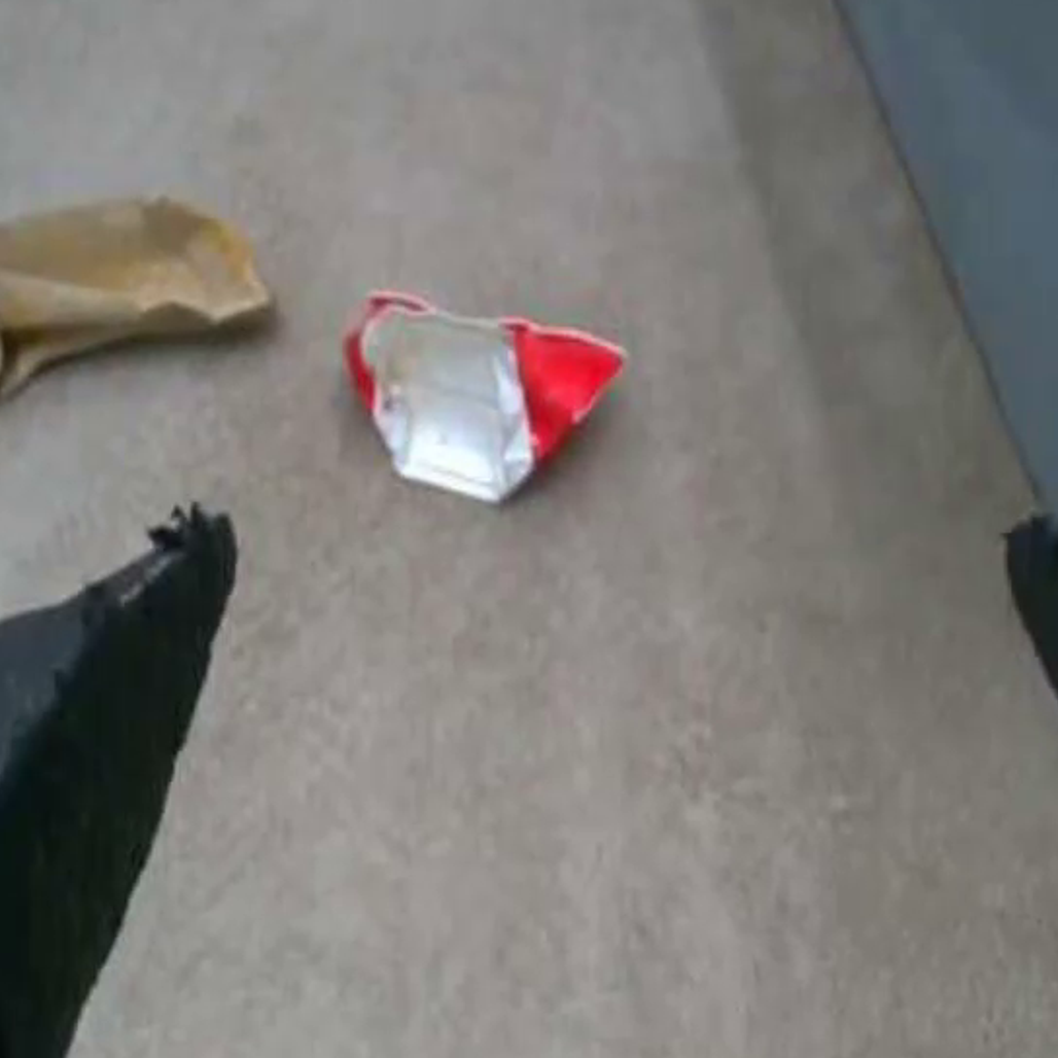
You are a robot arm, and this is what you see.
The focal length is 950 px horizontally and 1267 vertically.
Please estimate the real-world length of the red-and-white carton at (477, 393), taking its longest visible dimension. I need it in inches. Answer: ~5.3 inches
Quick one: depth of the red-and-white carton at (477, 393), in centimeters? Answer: ~49.9 centimeters
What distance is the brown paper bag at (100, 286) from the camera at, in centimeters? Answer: ~54.7 centimeters
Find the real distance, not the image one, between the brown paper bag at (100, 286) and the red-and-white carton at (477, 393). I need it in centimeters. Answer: ~23.5 centimeters
